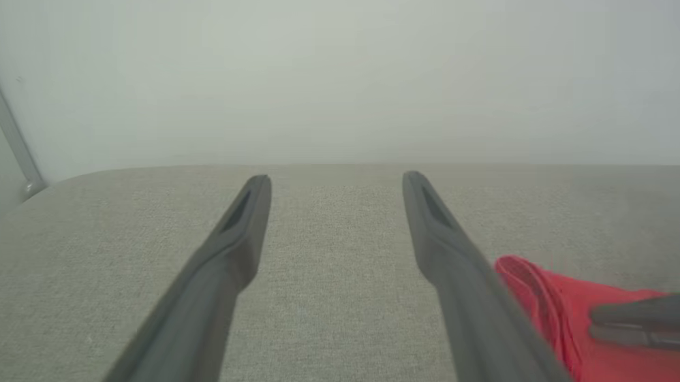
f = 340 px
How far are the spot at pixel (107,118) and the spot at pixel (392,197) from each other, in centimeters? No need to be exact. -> 53 centimeters
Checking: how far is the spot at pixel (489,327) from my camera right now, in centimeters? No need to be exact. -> 6 centimeters
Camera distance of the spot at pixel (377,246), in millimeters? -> 321 millimeters
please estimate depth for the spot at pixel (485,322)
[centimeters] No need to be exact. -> 6 centimeters
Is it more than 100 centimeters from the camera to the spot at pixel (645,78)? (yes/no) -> no
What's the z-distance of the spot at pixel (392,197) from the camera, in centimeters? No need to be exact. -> 39 centimeters
